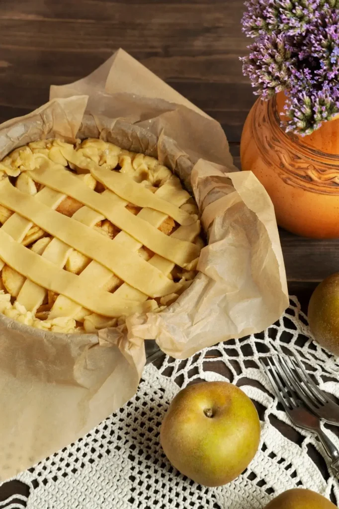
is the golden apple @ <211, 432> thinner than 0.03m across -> no
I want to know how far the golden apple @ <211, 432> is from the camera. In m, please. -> about 0.553m
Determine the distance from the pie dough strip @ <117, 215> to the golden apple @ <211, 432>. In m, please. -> about 0.193m
